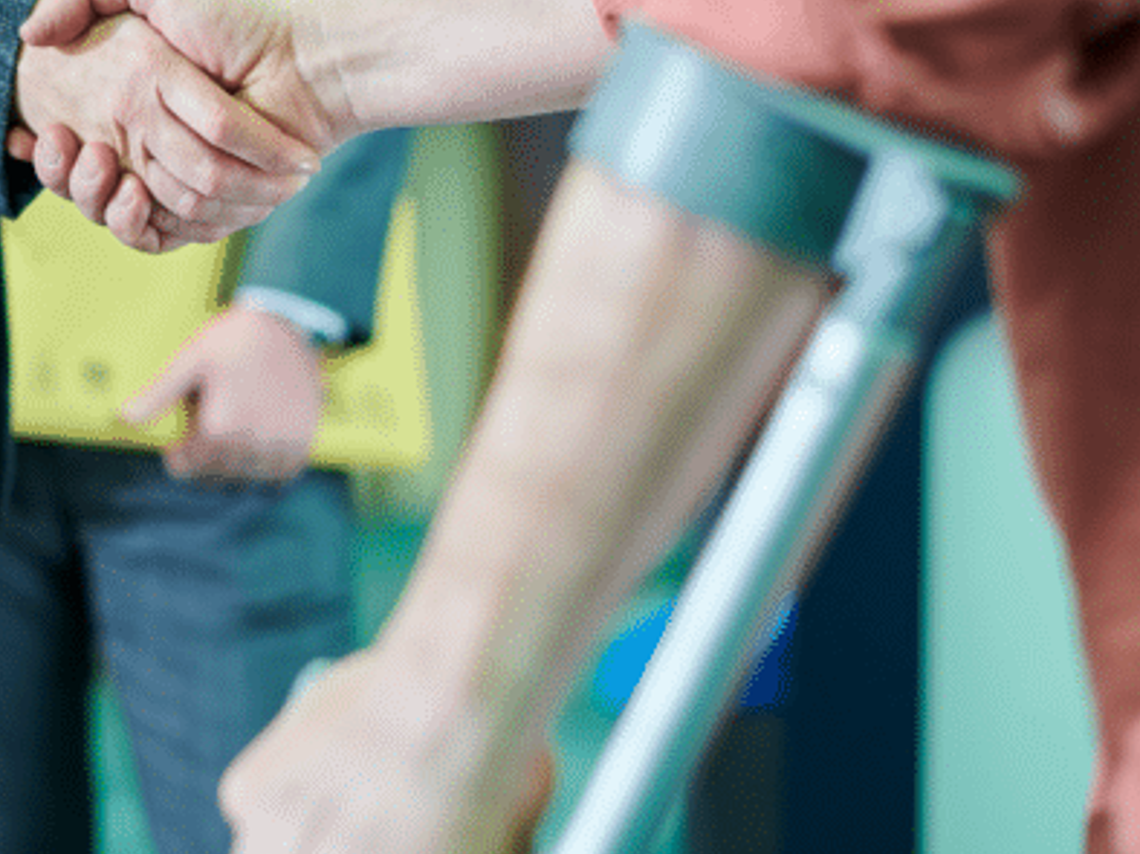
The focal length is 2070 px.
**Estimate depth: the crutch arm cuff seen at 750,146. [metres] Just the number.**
0.542

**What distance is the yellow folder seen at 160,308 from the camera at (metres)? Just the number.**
1.371

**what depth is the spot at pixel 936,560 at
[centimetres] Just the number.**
194.2

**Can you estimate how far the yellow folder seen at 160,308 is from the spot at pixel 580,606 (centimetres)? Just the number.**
82.1

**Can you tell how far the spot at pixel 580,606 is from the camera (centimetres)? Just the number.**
57.0

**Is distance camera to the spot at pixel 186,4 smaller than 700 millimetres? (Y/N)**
N.

